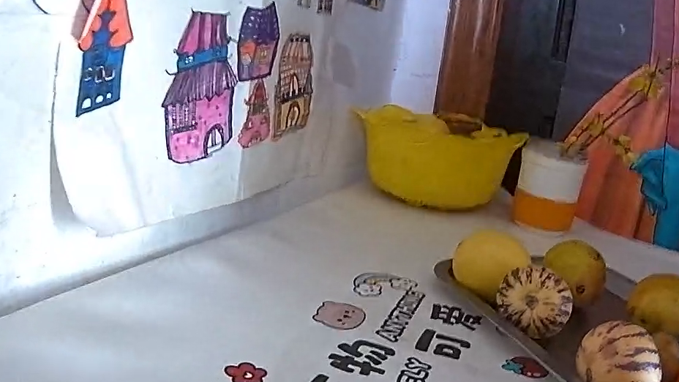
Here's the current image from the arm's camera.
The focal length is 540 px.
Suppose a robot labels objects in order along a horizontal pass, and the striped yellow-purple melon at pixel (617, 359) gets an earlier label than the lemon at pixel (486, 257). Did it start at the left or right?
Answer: right
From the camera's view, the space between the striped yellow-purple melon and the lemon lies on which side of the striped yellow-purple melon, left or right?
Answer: left
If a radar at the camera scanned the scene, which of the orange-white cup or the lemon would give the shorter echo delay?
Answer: the lemon
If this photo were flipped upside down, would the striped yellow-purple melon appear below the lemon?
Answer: no
